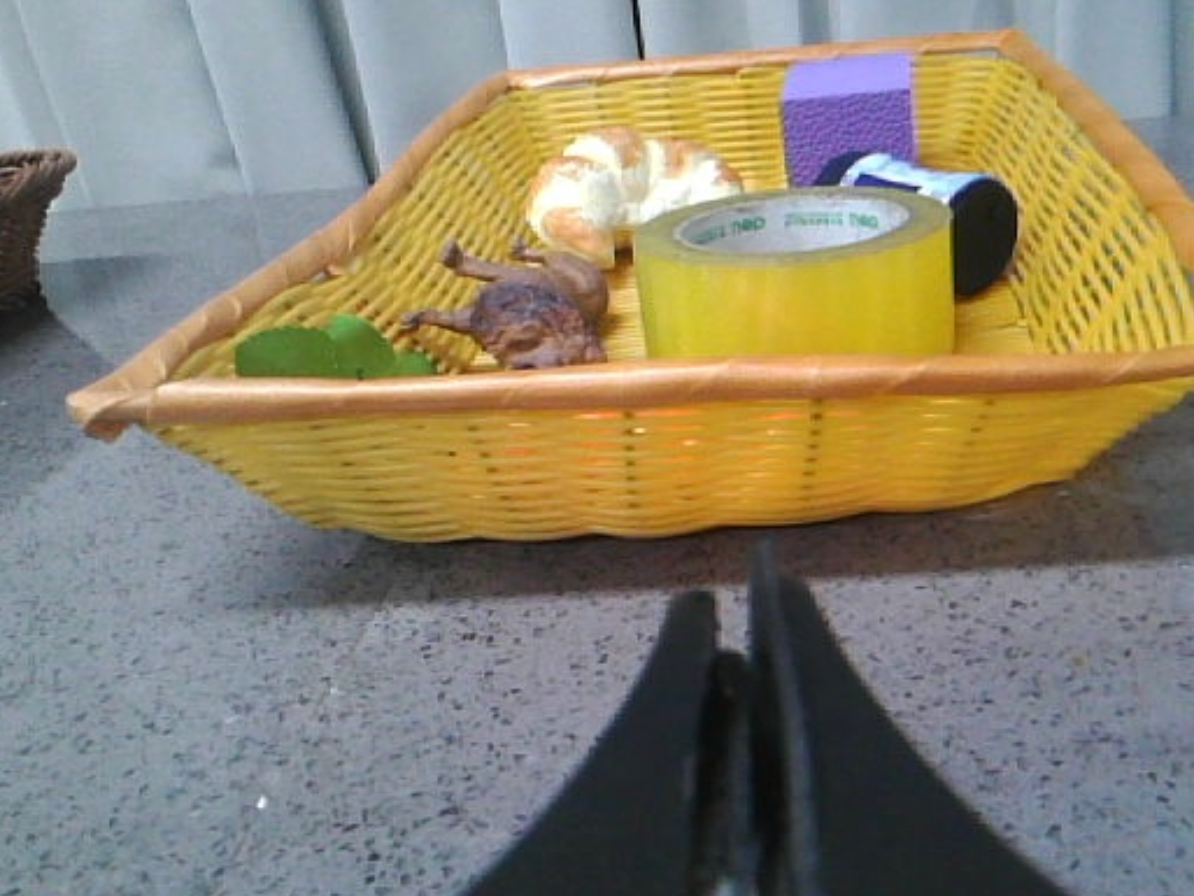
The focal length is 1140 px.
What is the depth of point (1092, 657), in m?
0.257
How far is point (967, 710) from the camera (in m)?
0.245
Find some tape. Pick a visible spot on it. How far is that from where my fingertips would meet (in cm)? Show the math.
Where the fingertips would meet: at (751, 673), depth ≈ 11.7 cm
Tape: at (792, 273), depth ≈ 34.9 cm
Ahead = object depth - fingertip depth = 34.9 - 11.7 = 23.2 cm
Right of the fingertips ≈ 1.9 cm
Down from the fingertips ≈ -5.8 cm
Total distance = sqrt(ahead^2 + right^2 + down^2) = sqrt(23.2^2 + 1.9^2 + (-5.8)^2) = 24.0 cm
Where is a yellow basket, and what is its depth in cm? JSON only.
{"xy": [685, 443], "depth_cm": 27.7}
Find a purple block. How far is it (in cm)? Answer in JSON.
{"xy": [850, 112], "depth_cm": 52.1}
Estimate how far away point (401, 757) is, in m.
0.251
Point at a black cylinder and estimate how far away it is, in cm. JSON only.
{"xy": [985, 236], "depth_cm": 44.5}
